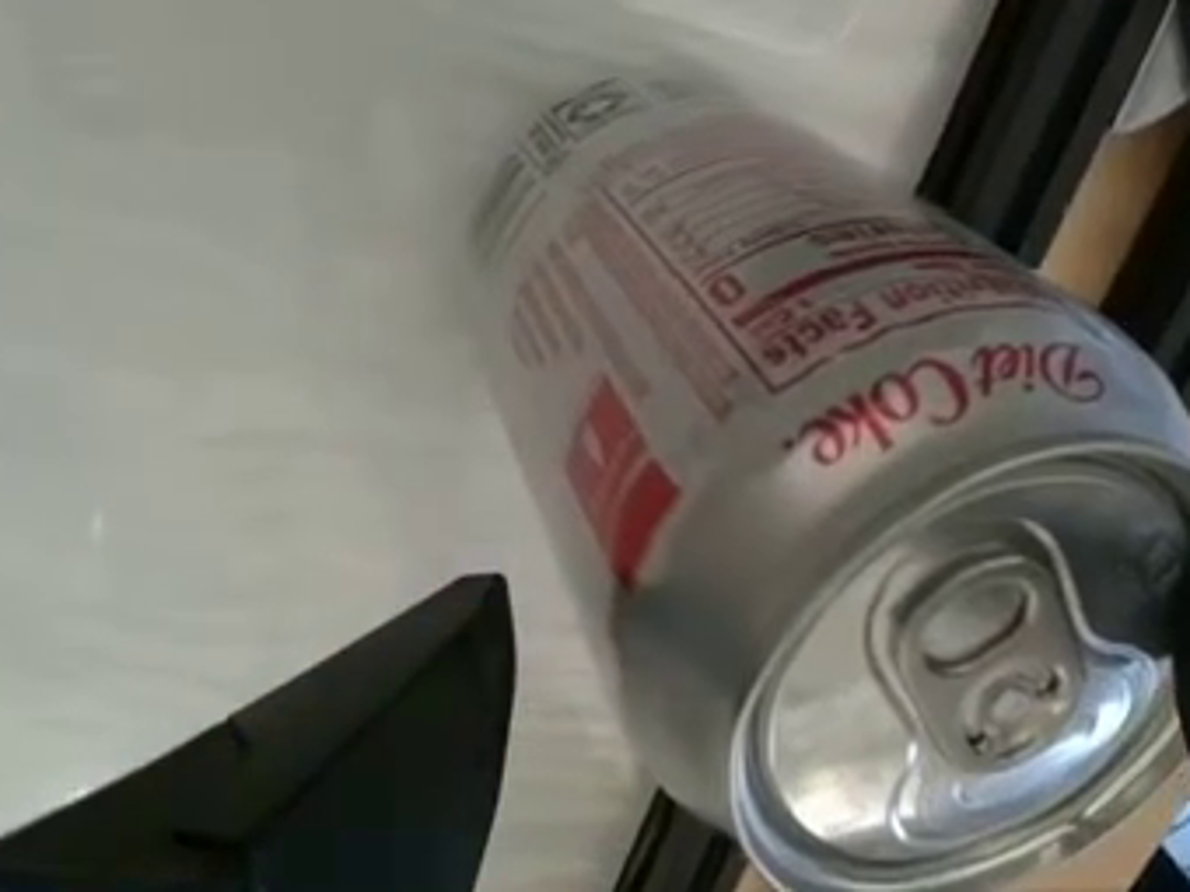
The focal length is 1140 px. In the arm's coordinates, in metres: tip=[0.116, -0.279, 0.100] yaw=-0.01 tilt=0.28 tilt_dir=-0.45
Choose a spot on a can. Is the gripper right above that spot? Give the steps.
Can: at (883, 505)
Where the gripper would land: (842, 642)
Gap right in the picture ≈ -0.001 m
Gap up in the picture ≈ 0.020 m
Picture right, in the arm's axes = (cos(yaw), sin(yaw)) = (cos(-0.01), sin(-0.01)) = (1.000, -0.010)
Picture up, in the arm's axes = (-sin(yaw), cos(yaw)) = (0.010, 1.000)
Move = gap right × picture right + gap up × picture up = -0.001 × (1.000, -0.010) + 0.020 × (0.010, 1.000) = (-0.001, 0.020) m
Goal = tip + move = (0.116, -0.279) + (-0.001, 0.020) = (0.115, -0.259) m
Distance to move = √((-0.001)² + 0.020²) = 0.02002 m
Lined up (within 0.02 m)? 0.02002 ≥ 0.02, so no
